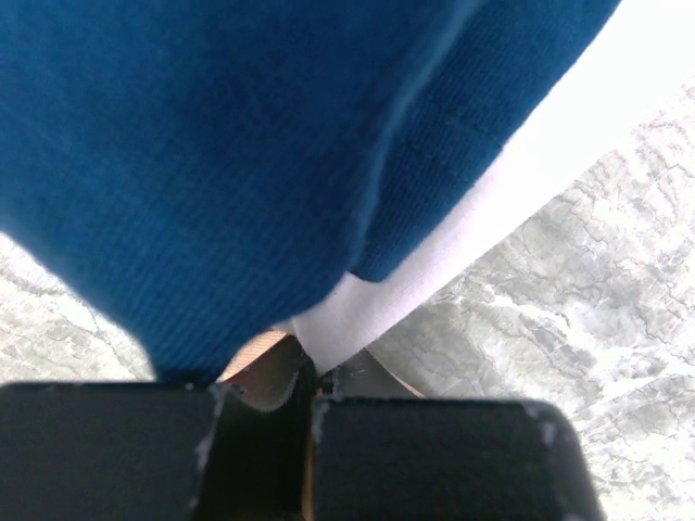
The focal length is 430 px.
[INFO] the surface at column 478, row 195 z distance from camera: 133 millimeters
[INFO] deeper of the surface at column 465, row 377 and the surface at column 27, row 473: The surface at column 465, row 377
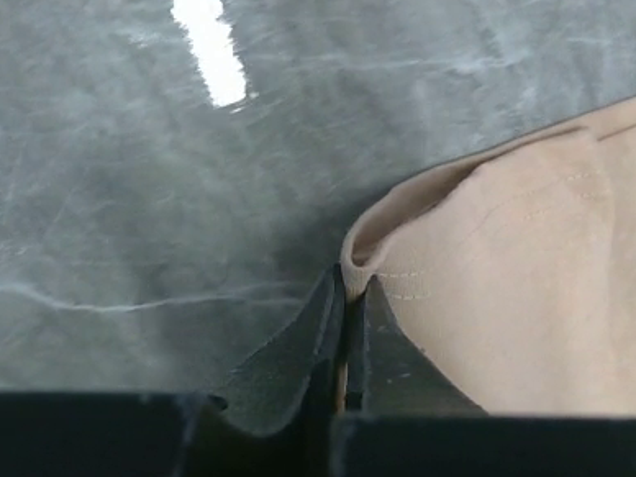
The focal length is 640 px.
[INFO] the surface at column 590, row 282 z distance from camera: 215 millimeters
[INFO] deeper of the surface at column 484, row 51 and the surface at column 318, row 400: The surface at column 484, row 51
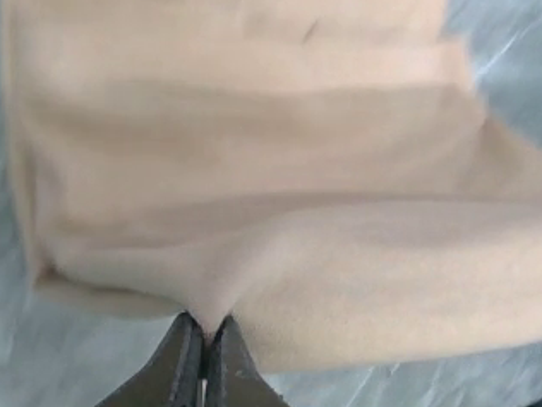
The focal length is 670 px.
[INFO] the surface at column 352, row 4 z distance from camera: 312 millimeters
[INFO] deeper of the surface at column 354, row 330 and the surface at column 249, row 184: The surface at column 249, row 184
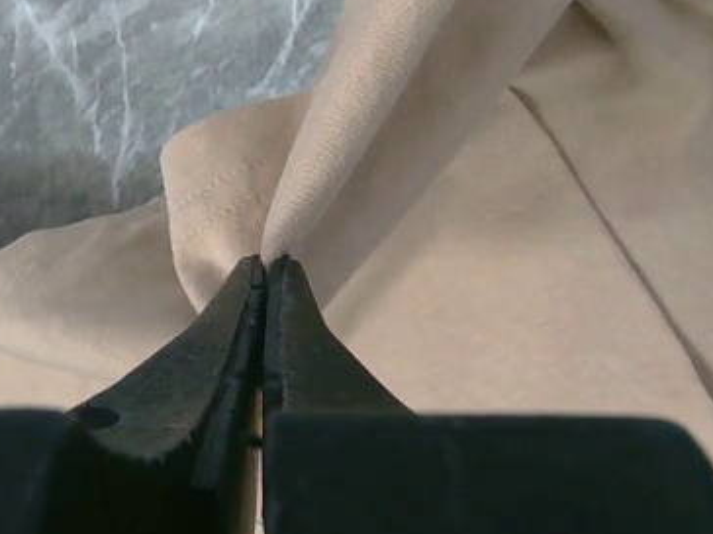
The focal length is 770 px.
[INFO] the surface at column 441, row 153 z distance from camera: 184 millimeters
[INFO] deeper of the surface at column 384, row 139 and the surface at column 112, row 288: The surface at column 112, row 288
